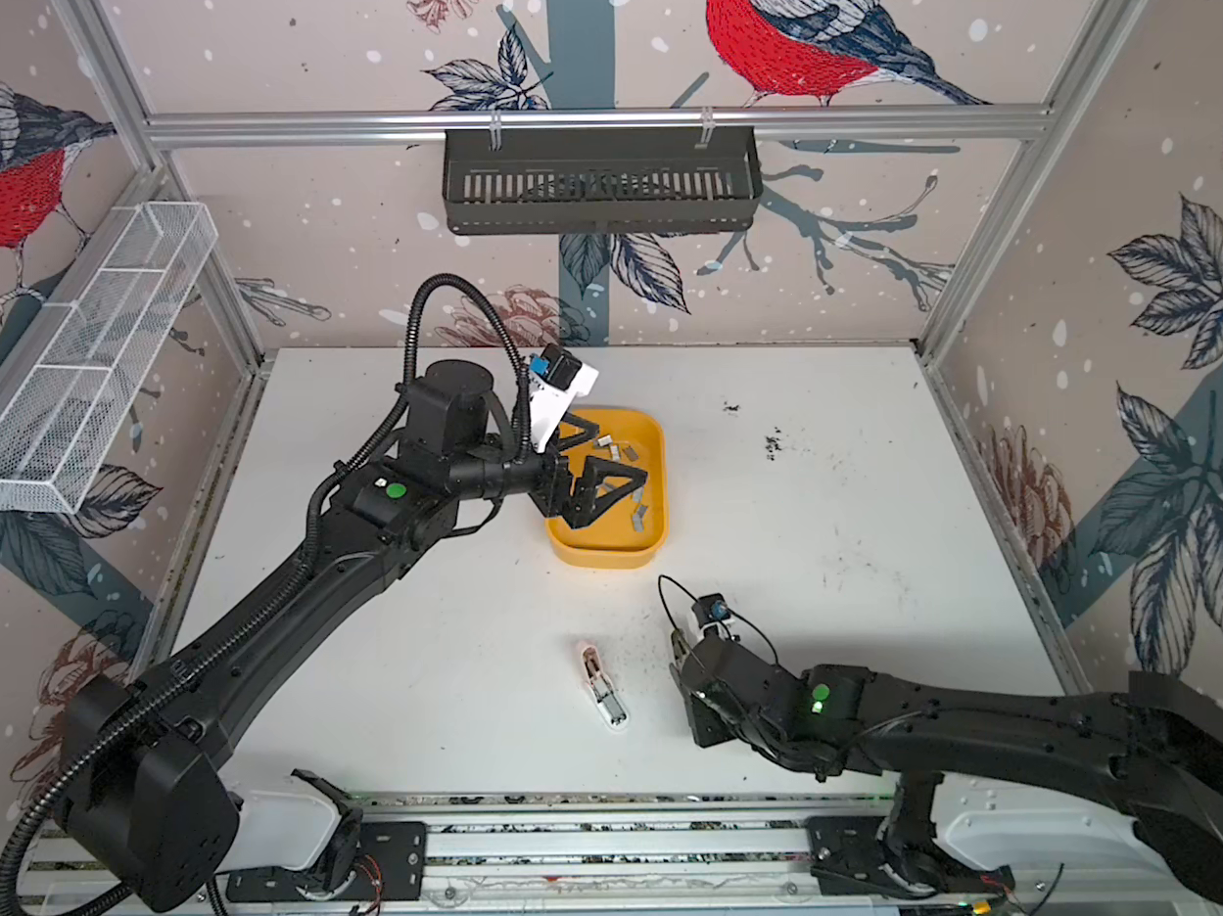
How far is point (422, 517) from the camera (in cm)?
55.2
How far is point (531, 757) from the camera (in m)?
0.822
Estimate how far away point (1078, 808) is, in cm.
52.8
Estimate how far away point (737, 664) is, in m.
0.645
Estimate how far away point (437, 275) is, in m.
0.579
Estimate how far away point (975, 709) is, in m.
0.528
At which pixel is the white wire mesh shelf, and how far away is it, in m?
(93, 341), 0.815 m
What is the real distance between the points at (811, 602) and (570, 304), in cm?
60.4
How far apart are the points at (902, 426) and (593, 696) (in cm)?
66.1
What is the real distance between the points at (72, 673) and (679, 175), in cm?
96.9
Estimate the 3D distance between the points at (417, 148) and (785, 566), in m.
0.772
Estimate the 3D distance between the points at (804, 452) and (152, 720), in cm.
92.4
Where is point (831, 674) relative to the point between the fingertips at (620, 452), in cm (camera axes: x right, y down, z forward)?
17.4, 18.7, -9.8
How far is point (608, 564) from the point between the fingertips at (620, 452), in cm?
29.4
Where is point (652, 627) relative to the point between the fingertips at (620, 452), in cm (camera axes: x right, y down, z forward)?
6.0, 23.8, 20.3
